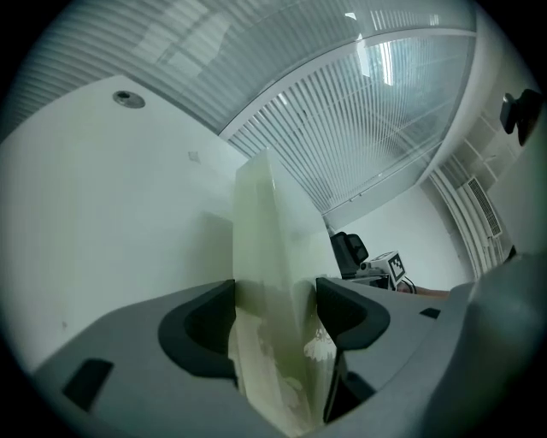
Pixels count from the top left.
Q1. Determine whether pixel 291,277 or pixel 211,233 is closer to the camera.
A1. Pixel 291,277.

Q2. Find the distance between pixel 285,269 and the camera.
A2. About 3.0 in.

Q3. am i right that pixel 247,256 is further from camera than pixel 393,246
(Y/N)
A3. N.

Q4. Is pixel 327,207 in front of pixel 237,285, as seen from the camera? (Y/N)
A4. N.

